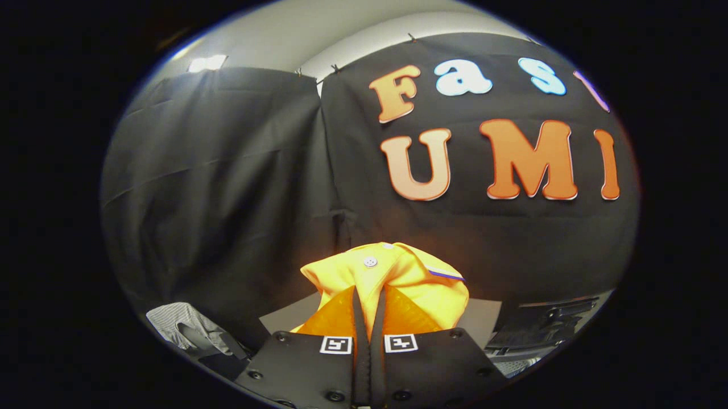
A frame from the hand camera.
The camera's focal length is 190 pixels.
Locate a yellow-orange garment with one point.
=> (392, 278)
